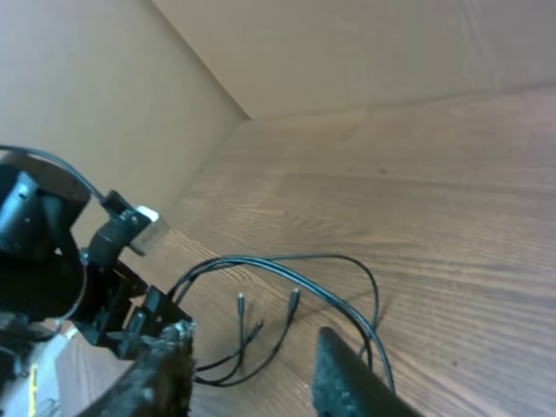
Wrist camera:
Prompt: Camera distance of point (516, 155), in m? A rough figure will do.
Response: From the lens, point (516, 155) is about 0.44 m away.

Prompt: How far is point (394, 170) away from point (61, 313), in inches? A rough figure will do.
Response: Measured in 3D, the distance from point (394, 170) to point (61, 313) is 18 in.

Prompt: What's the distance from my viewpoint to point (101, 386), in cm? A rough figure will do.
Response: The distance between the lens and point (101, 386) is 69 cm.

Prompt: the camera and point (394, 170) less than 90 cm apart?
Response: Yes.

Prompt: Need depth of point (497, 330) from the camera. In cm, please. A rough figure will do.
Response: Point (497, 330) lies at roughly 34 cm from the camera.

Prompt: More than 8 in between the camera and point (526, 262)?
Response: Yes.

